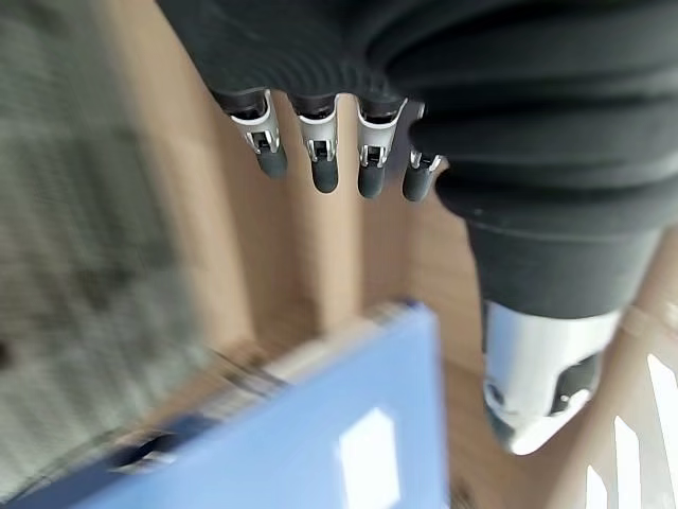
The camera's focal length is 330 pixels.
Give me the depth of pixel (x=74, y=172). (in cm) approximately 59.2 centimeters
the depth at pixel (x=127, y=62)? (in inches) approximately 22.6 inches
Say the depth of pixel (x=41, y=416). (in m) approximately 0.654 meters
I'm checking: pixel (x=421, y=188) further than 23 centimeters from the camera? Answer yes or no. no
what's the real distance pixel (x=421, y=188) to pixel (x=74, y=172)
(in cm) approximately 68.7 centimeters
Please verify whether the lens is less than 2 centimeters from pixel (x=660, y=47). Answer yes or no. no
